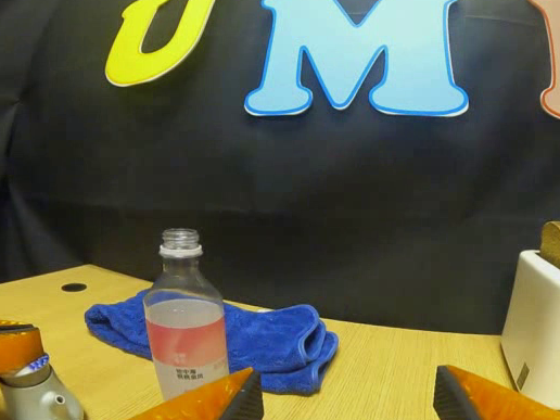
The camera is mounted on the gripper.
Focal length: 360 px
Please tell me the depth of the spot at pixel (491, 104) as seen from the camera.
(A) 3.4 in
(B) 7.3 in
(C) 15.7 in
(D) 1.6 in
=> C
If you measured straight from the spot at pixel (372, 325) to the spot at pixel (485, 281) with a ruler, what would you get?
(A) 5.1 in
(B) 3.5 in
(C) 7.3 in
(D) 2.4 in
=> C
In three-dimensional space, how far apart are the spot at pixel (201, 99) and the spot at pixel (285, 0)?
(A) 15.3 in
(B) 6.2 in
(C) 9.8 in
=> C
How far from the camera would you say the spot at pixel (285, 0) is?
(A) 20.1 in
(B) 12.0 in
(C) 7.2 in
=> A
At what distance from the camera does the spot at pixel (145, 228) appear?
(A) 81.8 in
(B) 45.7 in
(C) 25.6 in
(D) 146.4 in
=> C
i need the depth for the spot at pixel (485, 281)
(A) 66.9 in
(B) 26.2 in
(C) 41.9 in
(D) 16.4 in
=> D
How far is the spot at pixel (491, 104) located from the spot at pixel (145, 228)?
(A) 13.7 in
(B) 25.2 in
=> B
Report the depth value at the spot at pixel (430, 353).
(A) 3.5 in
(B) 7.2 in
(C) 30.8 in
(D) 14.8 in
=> D
